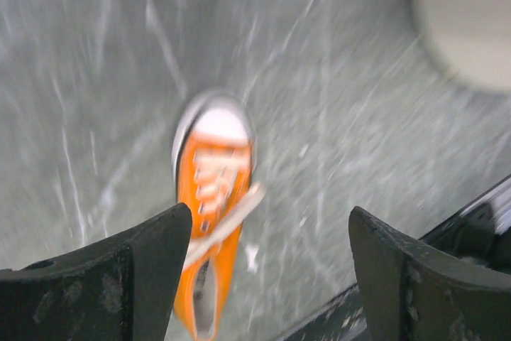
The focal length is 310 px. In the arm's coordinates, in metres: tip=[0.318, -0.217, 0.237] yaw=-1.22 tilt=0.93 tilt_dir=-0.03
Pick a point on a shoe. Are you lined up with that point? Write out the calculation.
Shoe: pixel (212, 185)
Where the gripper would land, going straight down: (199, 182)
Gap right in the image ≈ 0.013 m
Gap up in the image ≈ -0.004 m
Image right, in the arm's axes = (cos(yaw), sin(yaw)) = (cos(-1.22), sin(-1.22)) = (0.344, -0.939)
Image up, in the arm's axes = (-sin(yaw), cos(yaw)) = (0.939, 0.344)
Move = gap right × image right + gap up × image up = 0.013 × (0.344, -0.939) + (-0.004) × (0.939, 0.344) = (0.001, -0.014) m
Target = tip + move = (0.318, -0.217) + (0.001, -0.014) = (0.319, -0.231) m
Distance to move = √(0.001² + (-0.014)²) = 0.014 m
Lined up (within 0.02 m)? 0.014 < 0.02, so yes
